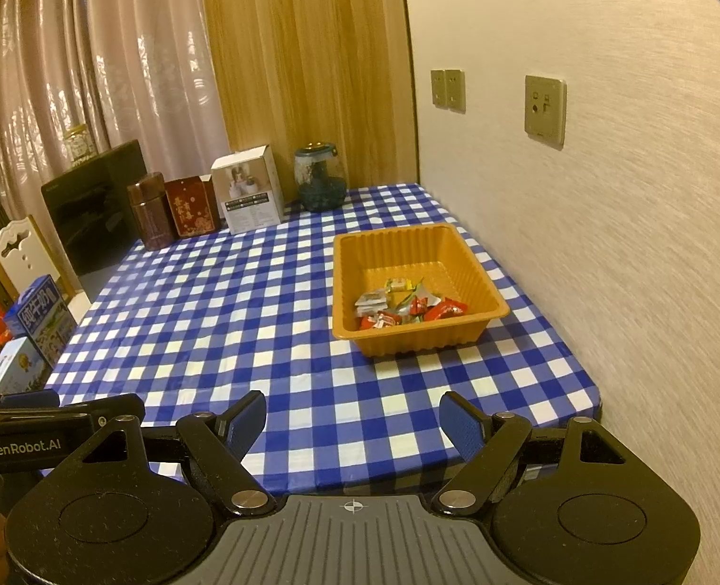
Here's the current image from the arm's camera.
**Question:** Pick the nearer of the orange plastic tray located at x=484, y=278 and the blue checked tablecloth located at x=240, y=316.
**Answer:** the orange plastic tray

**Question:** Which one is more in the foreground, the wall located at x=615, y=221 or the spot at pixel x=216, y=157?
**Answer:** the wall located at x=615, y=221

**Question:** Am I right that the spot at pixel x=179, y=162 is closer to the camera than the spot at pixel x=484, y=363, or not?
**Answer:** no

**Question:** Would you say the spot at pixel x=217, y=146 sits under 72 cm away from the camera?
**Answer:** no

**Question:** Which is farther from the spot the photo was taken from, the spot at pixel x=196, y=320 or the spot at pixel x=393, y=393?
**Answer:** the spot at pixel x=196, y=320

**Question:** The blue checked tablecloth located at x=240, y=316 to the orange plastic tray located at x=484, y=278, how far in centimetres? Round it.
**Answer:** approximately 39 cm

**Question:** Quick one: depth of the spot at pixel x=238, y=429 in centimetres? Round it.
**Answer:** approximately 10 cm

